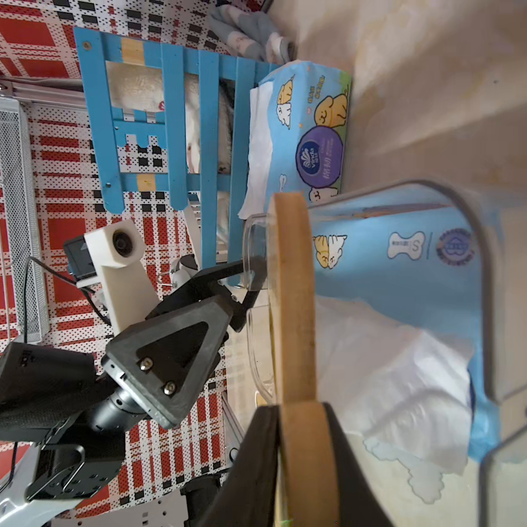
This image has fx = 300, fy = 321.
<question>What's the spacing between the jaw tips and the tissue box at pixel x=301, y=97? I need it in cm. Return JSON.</question>
<answer>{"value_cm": 23.3}</answer>
<question>I need to point straight at the blue crib at pixel x=178, y=61. How much left/right, how much up/down? I need it in cm. Return JSON. Use signs: + is right and down.</question>
<answer>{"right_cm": -12.0, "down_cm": -12.3}</answer>
<question>Along the gripper's pointing direction, how far is the fingertip plane from the blue crib at pixel x=178, y=61? I need it in cm. Return JSON.</question>
<answer>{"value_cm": 29.6}</answer>
